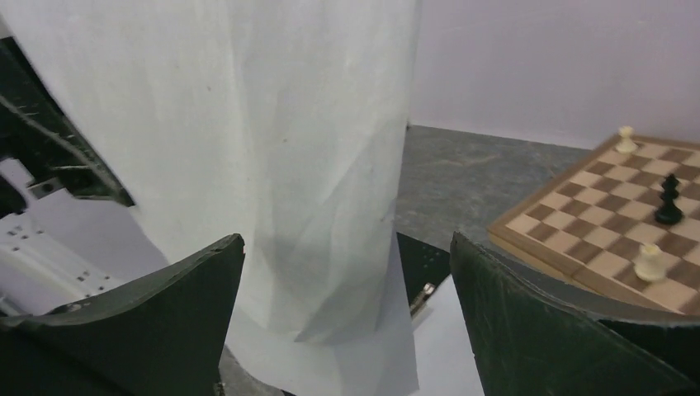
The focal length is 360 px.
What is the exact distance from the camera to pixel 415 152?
0.88m

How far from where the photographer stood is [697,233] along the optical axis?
0.39 m

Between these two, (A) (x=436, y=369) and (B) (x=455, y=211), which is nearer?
(A) (x=436, y=369)

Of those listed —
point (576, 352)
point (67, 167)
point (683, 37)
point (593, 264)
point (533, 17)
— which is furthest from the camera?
point (533, 17)

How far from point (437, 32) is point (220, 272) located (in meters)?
0.79

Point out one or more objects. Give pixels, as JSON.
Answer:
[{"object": "raised sheets", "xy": [248, 124]}]

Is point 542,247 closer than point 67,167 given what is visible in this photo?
No

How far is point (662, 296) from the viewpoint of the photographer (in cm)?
34.8

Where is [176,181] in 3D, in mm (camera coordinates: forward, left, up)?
(186, 90, 10)

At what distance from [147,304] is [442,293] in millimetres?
459

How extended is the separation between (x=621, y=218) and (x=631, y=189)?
0.06 m

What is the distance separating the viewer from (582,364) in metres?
0.07

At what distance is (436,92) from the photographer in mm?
881

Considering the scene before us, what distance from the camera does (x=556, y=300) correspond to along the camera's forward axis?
7.7cm

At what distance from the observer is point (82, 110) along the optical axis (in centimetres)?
19.5

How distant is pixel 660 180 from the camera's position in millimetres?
462

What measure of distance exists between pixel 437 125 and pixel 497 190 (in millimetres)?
369

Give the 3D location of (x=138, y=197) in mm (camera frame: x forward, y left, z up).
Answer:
(209, 124, 1)
